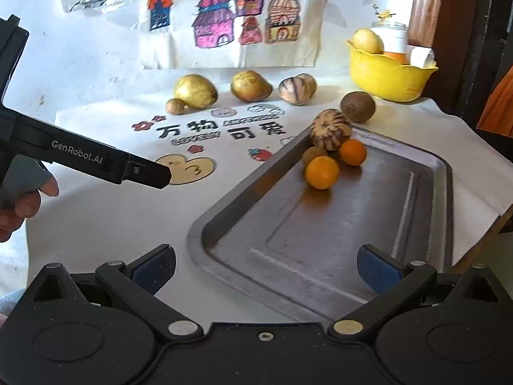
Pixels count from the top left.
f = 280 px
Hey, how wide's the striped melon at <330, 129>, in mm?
About 51 mm, judging by the image.
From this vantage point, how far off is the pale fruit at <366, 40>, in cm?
Its depth is about 45.8 cm.
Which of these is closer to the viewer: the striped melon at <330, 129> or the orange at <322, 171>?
The closer one is the orange.
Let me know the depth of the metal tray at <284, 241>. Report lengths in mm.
228 mm, roughly.
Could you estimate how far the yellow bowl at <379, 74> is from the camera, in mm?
Close to 483 mm.
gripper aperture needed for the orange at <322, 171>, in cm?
It measures about 3.4 cm.
